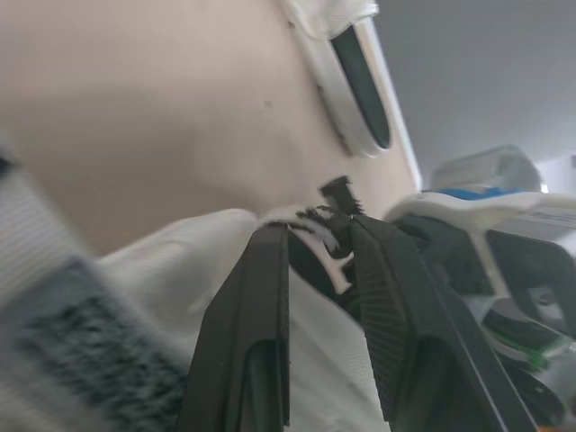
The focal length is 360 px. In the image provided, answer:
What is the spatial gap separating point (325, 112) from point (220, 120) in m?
0.131

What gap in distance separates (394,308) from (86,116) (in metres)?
0.099

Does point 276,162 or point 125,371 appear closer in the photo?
point 125,371

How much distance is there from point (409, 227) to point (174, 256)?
0.113 m

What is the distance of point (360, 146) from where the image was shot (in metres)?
0.297

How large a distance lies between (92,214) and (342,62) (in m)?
0.223

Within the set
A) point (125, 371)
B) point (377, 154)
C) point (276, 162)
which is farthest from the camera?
point (377, 154)

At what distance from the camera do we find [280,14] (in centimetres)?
23.0

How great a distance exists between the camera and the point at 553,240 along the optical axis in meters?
0.124

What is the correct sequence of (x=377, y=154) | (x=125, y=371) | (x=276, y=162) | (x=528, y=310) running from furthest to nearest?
1. (x=377, y=154)
2. (x=276, y=162)
3. (x=528, y=310)
4. (x=125, y=371)

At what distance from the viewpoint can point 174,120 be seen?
133mm

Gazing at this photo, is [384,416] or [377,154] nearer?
[384,416]

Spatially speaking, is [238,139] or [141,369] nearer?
[141,369]

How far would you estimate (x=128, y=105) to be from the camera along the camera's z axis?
0.382 feet

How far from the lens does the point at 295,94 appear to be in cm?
23.1

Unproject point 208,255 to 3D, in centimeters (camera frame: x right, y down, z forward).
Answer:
(-2.1, 1.0, 9.0)

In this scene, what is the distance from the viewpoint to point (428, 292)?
0.063 metres

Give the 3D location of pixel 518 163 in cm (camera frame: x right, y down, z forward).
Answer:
(13.7, -3.0, 21.0)

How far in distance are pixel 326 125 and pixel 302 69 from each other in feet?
0.145

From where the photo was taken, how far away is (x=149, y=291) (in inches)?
2.79

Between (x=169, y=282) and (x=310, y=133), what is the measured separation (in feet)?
0.602

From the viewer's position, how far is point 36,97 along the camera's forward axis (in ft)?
0.302

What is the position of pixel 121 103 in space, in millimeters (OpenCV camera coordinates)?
(-54, -36, 114)
